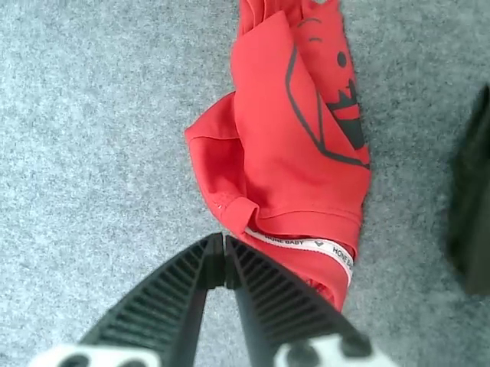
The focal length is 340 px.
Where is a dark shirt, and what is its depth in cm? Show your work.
Pixel: (471, 207)
Endpoints: (467, 125), (467, 293)
Apparent size = 293 - 125 = 168 px
Physical size ≈ 12.3 cm
Distance = focal length * physical size / apparent size = 340 * 12.3 / 168 = 24.9 cm
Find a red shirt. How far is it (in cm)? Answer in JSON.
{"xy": [295, 146], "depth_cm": 21.1}
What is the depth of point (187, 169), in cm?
27.4
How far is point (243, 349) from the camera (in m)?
0.273
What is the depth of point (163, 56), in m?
0.274
